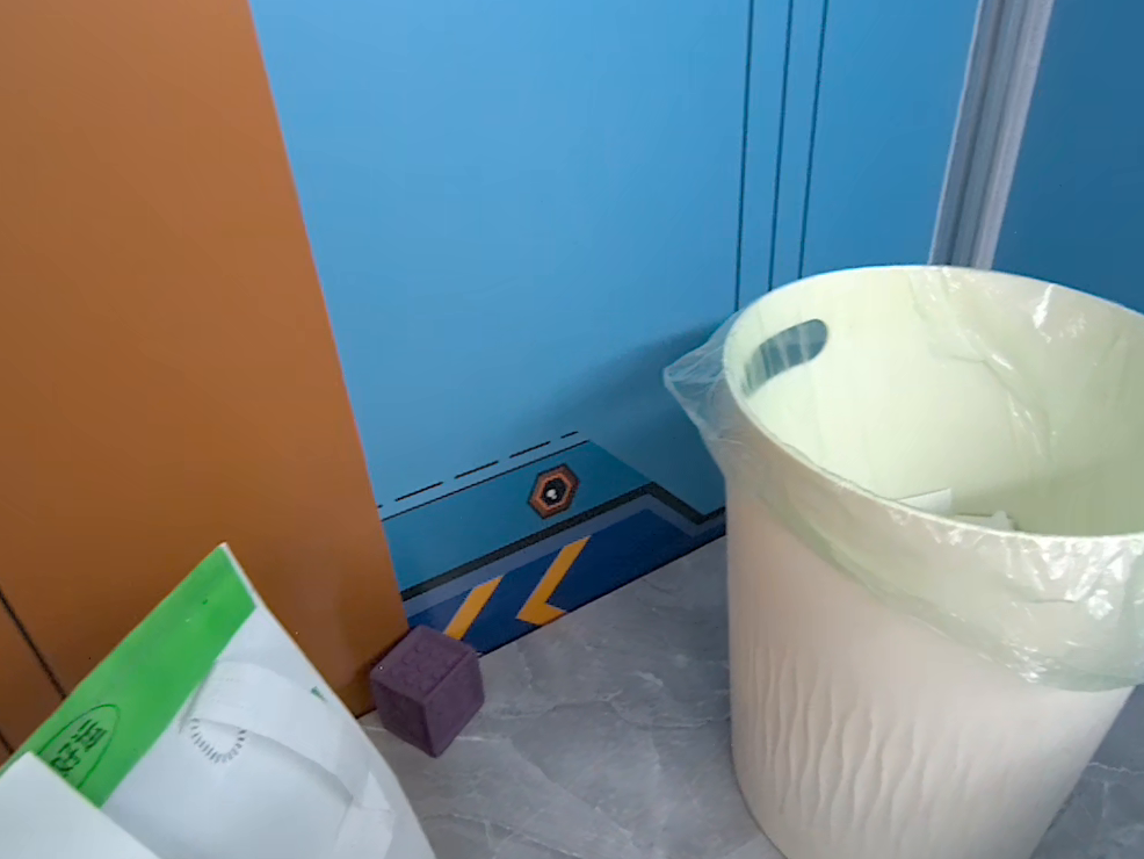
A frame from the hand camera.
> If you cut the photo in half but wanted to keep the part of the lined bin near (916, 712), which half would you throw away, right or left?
left
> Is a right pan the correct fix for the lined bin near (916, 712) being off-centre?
yes
